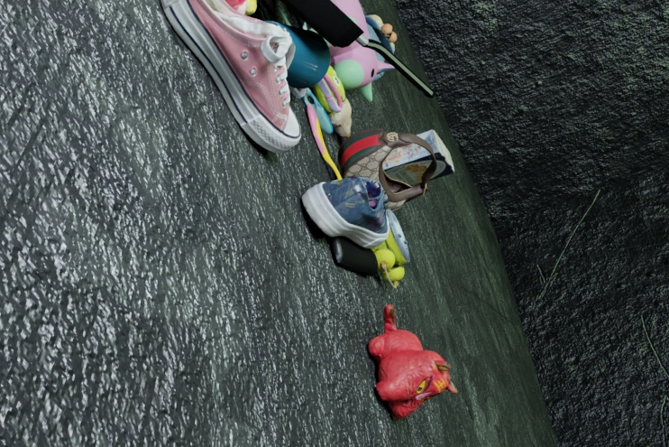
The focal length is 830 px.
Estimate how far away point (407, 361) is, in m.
0.978
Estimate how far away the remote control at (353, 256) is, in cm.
108.5
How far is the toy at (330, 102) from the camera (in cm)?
127.0
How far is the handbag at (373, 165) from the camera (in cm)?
120.3
